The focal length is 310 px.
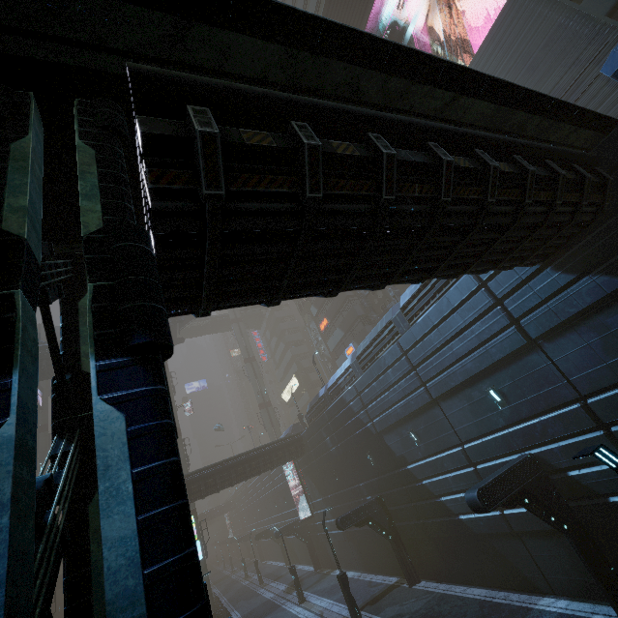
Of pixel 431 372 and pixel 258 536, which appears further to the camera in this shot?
pixel 258 536

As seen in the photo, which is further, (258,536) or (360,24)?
(258,536)

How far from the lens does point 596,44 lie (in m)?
16.7

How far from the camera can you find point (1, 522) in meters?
1.53

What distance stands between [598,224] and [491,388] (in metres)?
7.04

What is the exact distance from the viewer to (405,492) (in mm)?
18815

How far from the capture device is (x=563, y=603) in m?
11.6

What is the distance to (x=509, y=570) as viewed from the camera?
45.1ft

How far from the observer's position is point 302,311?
171ft

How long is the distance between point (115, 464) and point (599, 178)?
1214cm

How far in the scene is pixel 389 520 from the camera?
793 inches

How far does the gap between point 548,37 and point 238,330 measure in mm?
54759

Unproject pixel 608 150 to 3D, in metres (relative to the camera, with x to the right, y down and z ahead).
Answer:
(8.59, -4.53, 8.85)

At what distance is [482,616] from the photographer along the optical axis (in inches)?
513

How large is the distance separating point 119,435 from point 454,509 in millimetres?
18781

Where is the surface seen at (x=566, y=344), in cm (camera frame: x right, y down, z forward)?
(887, 124, 1062)

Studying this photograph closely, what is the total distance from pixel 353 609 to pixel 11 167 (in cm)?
2323

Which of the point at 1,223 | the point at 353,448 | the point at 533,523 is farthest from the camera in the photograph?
the point at 353,448

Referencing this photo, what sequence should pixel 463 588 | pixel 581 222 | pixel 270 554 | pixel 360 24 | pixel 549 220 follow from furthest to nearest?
pixel 270 554
pixel 360 24
pixel 463 588
pixel 581 222
pixel 549 220

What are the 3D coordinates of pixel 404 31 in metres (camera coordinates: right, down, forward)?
(14.13, -40.74, 45.53)

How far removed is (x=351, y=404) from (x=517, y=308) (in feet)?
45.7

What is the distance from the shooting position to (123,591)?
4.99 feet

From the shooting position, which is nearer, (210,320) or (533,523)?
(533,523)
